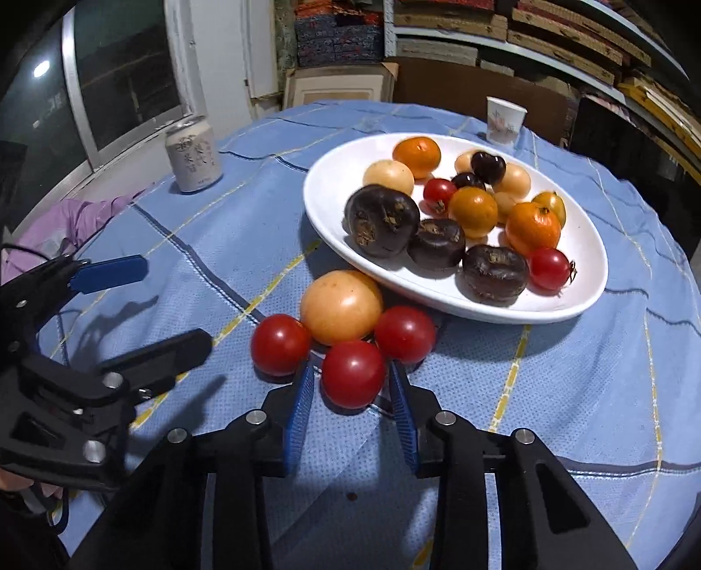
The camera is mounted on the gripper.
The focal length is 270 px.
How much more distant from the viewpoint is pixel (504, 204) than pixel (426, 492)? 9.0 centimeters
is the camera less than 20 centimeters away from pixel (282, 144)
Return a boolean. false
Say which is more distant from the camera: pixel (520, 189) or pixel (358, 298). pixel (520, 189)
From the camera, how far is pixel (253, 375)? 13.4 centimeters
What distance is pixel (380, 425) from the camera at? 11.8 centimeters
